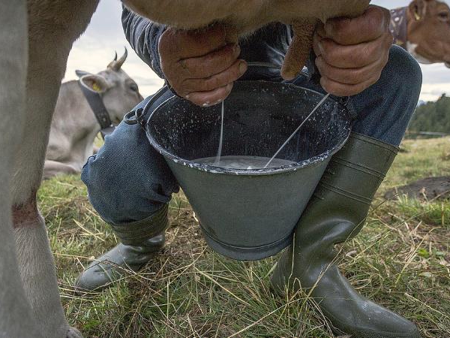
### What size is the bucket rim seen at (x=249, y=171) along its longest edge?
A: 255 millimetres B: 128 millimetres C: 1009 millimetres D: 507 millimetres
A: 255 millimetres

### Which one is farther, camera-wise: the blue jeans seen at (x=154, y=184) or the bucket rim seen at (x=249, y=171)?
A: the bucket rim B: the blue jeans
B: the blue jeans

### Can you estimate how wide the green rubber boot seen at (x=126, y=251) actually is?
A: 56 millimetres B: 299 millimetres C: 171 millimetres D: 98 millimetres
D: 98 millimetres

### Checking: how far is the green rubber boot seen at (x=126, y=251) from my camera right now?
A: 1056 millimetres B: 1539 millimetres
A: 1056 millimetres

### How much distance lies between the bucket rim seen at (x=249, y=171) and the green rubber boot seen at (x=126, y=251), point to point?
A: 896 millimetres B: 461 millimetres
B: 461 millimetres

